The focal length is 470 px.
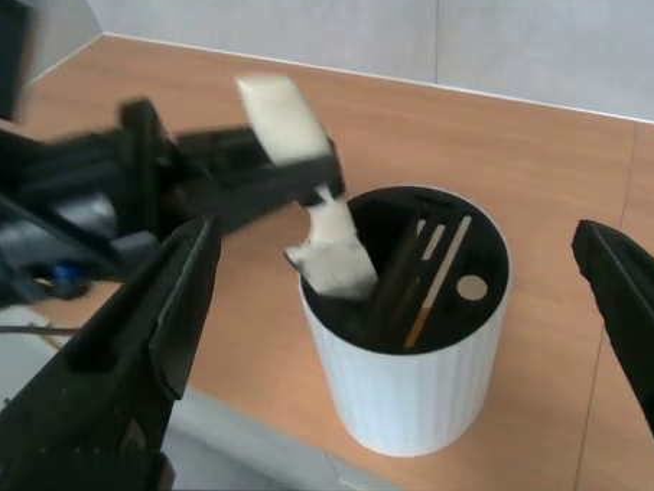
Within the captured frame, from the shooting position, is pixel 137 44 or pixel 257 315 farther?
pixel 137 44

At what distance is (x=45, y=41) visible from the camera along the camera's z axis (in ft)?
3.222

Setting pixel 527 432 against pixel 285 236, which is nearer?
pixel 527 432

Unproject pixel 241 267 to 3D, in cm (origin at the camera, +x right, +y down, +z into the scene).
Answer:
(-11.2, 3.0, 63.9)

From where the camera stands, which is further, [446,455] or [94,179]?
[446,455]

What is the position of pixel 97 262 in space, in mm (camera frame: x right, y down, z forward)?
(-115, 8, 247)

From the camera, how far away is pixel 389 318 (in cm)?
31.7

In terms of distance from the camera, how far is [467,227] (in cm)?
32.9

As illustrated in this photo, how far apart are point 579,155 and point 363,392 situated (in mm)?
507

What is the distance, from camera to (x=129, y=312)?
9.7cm

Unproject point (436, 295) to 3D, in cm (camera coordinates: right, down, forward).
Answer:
(7.5, 3.4, 32.0)

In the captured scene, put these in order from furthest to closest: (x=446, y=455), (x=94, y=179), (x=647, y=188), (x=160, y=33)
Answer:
(x=160, y=33) → (x=647, y=188) → (x=446, y=455) → (x=94, y=179)

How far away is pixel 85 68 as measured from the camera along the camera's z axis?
1.047m

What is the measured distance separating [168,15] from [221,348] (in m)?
0.753

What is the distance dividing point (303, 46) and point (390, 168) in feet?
1.015

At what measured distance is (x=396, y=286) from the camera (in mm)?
327

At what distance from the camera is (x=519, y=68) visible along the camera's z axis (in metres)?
0.687

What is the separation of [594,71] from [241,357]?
60.5 cm

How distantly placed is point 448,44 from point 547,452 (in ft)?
1.919

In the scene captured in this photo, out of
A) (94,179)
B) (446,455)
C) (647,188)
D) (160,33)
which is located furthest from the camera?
(160,33)

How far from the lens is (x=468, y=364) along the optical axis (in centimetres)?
32.8

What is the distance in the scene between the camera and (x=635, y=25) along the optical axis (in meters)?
0.566

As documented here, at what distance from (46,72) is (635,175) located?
3.642 feet
